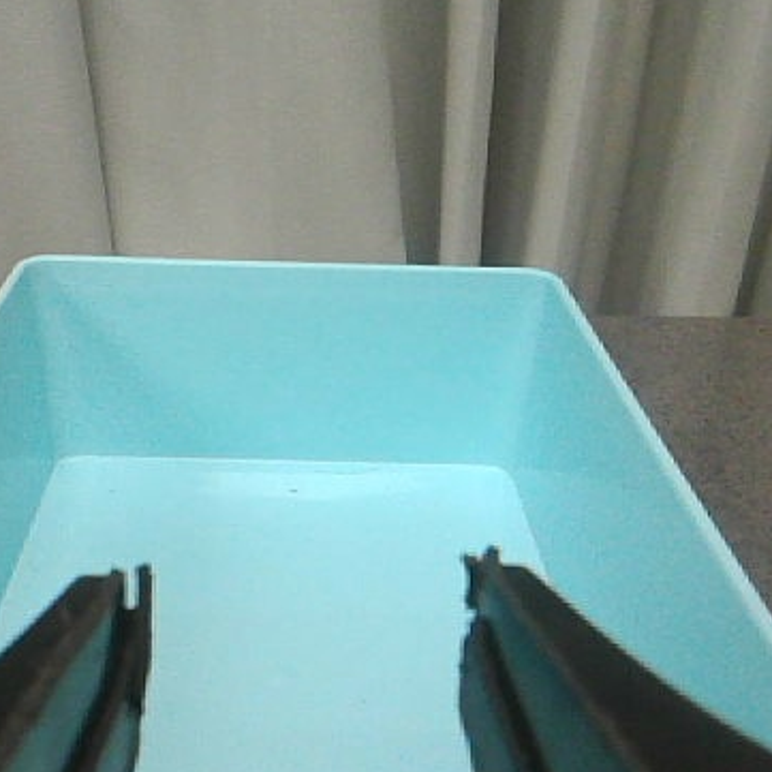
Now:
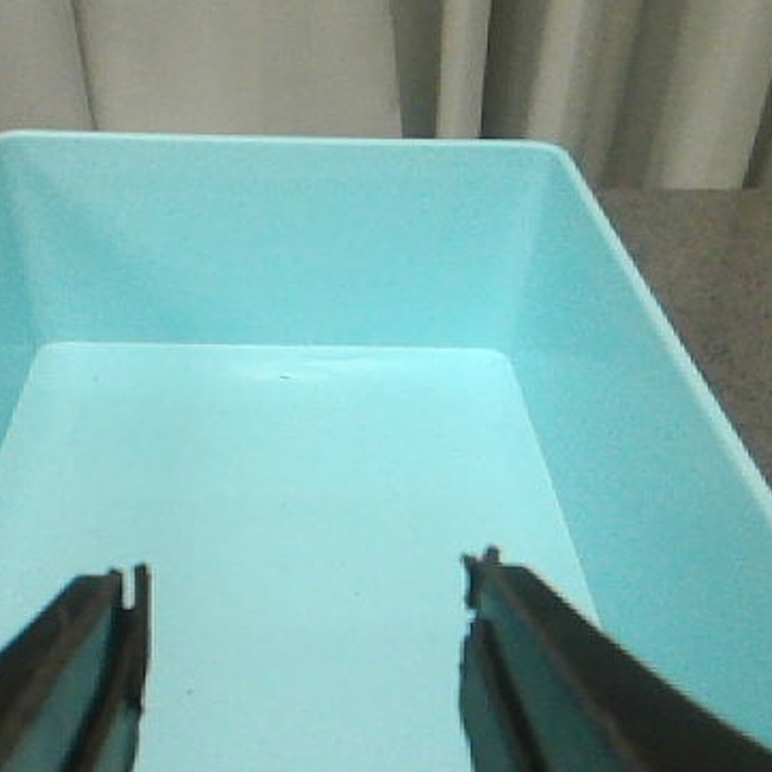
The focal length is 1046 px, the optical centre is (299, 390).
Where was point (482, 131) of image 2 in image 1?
[481, 260]
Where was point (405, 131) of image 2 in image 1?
[408, 258]
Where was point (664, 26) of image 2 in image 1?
[652, 166]
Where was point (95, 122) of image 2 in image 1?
[116, 248]
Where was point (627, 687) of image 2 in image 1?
on the gripper
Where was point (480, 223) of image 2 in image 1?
[480, 345]
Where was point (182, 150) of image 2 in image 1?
[200, 275]
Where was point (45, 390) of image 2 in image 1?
[63, 501]
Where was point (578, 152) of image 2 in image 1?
[573, 280]
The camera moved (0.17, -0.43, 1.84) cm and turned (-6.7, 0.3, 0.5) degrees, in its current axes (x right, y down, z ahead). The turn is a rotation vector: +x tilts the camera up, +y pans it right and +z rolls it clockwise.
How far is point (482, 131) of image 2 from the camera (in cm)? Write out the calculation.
In image 1: (481, 260)
Lens distortion: small
Without the rotation = (481, 260) rotated by (6.7, -0.3, -0.5) degrees = (478, 132)
Disparity in x = 478 - 482 = -4 px, too small to triangulate
Estimated depth: about 66.4 cm
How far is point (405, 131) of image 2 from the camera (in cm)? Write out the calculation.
In image 1: (408, 258)
Lens distortion: small
Without the rotation = (408, 258) rotated by (6.7, -0.3, -0.5) degrees = (403, 130)
Disparity in x = 403 - 405 = -2 px, too small to triangulate
Estimated depth: about 64.4 cm
